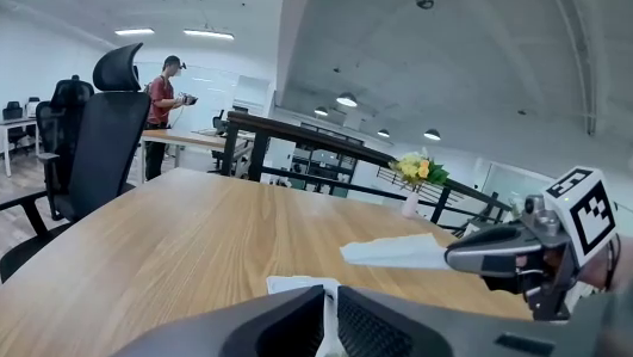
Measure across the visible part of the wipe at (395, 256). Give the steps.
Actual span ≈ 3.5 cm
Edge pixels: (395, 238), (395, 268)
Apparent span = 268 - 238 = 30 px
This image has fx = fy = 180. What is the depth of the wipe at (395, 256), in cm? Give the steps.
Depth = focal length * actual span / apparent span = 180 * 3.5 / 30 = 21.0 cm
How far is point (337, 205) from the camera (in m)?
0.698
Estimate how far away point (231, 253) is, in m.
0.277
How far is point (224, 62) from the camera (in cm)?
364.1
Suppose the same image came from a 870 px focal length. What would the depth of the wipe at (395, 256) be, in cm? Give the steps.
Depth = focal length * actual span / apparent span = 870 * 3.5 / 30 = 101.5 cm
